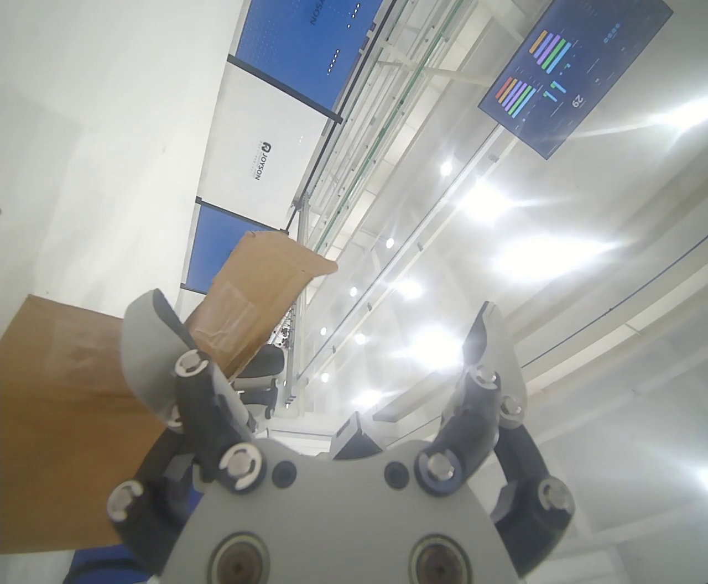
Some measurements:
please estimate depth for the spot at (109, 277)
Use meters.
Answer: 0.249 m
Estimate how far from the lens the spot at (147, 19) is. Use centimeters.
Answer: 15.3 cm
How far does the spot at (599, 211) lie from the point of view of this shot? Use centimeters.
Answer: 323.3 cm
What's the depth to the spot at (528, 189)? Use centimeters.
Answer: 372.3 cm
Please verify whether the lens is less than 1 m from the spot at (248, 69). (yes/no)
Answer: no
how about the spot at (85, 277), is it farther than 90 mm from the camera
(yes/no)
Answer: yes
